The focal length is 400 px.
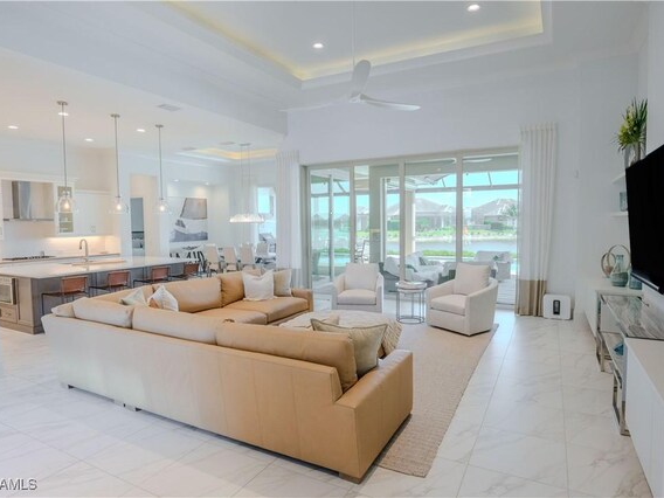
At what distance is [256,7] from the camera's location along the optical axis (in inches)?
181

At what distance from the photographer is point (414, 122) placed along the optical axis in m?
7.18

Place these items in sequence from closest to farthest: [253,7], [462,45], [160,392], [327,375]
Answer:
1. [327,375]
2. [160,392]
3. [253,7]
4. [462,45]

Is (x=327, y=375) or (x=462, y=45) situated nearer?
(x=327, y=375)

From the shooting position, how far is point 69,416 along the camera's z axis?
10.6 ft

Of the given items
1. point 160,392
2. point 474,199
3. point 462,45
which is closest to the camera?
point 160,392

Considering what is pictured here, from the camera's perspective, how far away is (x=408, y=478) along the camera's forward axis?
244 centimetres

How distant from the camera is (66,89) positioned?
203 inches

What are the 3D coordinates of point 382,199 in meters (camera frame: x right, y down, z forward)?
(1.00, -0.98, 7.95)

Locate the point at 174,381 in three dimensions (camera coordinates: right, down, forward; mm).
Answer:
(-1161, 979, 2962)

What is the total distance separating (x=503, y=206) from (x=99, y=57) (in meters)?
6.27

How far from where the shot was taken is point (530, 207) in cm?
633

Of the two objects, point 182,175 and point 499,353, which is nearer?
point 499,353

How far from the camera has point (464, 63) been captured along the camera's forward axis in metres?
5.93

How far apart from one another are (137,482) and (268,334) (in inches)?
45.3

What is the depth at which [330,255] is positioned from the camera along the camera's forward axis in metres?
8.75

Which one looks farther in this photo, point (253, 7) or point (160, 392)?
point (253, 7)

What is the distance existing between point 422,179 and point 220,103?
379 centimetres

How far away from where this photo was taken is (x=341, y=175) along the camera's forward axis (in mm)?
8517

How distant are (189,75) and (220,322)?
4409 millimetres

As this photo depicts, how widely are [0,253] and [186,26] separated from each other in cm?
619

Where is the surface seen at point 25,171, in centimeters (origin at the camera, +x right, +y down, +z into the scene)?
(-602, -152, 786)

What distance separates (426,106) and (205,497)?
6600mm
